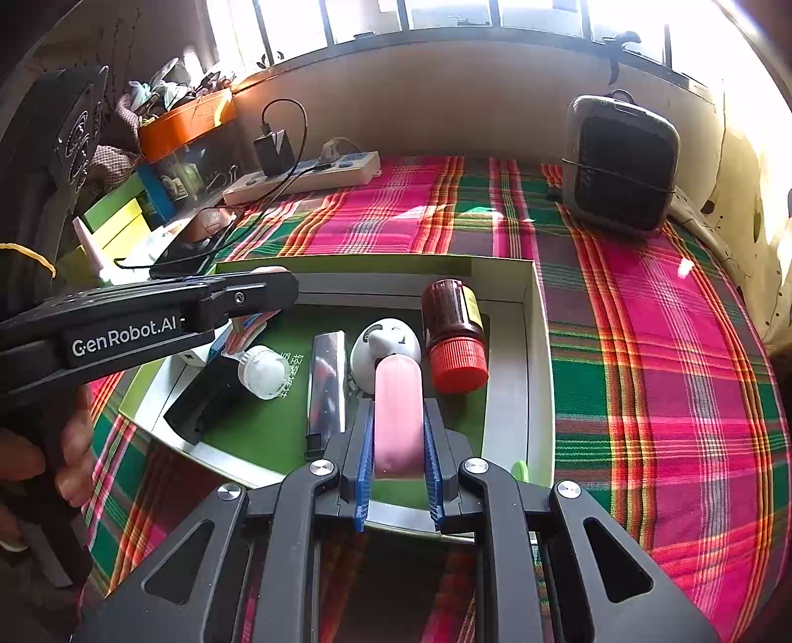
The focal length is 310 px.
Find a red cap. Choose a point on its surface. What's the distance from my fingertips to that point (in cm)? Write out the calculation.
Where the fingertips would meet: pixel (396, 415), depth ~ 12.9 cm
Red cap: pixel (458, 362), depth ~ 13.2 cm
Forward = object depth - fingertip depth = 13.2 - 12.9 = 0.3 cm
Right of the fingertips ~ 2.7 cm
Down from the fingertips ~ -2.3 cm
Total distance = sqrt(forward**2 + right**2 + down**2) = sqrt(0.3**2 + 2.7**2 + (-2.3)**2) = 3.6 cm
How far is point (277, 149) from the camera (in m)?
0.358
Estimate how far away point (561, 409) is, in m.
0.139
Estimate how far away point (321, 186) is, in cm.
36.6
